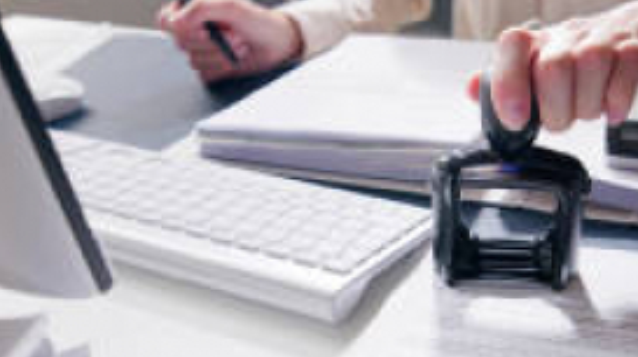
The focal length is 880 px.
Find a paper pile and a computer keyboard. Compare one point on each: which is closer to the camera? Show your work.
Paper pile: pixel (435, 120), depth ≈ 46.3 cm
Computer keyboard: pixel (241, 227), depth ≈ 38.3 cm
Depths: 38.3 < 46.3
Answer: computer keyboard
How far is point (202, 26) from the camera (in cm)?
58.2
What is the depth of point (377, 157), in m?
0.452
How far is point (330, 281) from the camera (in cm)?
35.2
